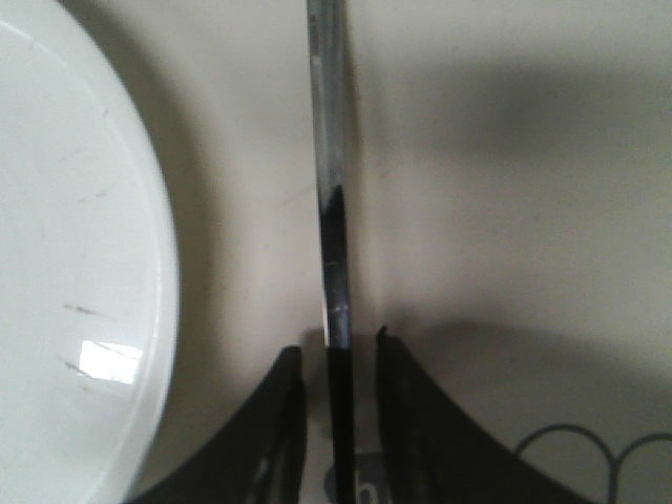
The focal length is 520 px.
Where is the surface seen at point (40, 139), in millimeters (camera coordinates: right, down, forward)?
(-76, -26, 136)

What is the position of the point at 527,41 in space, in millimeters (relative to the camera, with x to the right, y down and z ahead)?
(47, -48, 126)

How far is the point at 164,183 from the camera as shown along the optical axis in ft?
0.43

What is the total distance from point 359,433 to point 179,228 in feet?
0.22

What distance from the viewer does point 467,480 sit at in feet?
0.22

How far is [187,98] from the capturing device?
0.13 meters

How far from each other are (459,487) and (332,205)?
0.241ft

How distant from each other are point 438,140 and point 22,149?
0.354 feet

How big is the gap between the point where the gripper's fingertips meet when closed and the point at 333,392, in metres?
0.009

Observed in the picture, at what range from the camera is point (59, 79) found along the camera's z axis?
0.433 ft

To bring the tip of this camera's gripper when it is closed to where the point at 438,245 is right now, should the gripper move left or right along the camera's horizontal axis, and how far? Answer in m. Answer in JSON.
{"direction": "right", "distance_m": 0.023}

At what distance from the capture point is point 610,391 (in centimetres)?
12.1

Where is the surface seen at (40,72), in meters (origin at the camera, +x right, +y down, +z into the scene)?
(-0.075, -0.043, 0.134)

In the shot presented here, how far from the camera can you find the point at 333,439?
0.12 m

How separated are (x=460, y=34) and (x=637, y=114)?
4.6 cm

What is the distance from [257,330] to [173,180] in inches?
1.73

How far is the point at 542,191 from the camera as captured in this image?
0.12m

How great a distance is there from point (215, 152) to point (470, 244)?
6.8 centimetres

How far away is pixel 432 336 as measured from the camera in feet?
0.41

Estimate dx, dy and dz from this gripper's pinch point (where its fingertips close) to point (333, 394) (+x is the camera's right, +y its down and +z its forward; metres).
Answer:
(-0.003, 0.005, 0.007)

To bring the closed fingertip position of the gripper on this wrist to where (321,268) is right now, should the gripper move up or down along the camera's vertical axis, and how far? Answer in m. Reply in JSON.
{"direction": "up", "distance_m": 0.025}

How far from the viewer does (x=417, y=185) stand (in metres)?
0.13
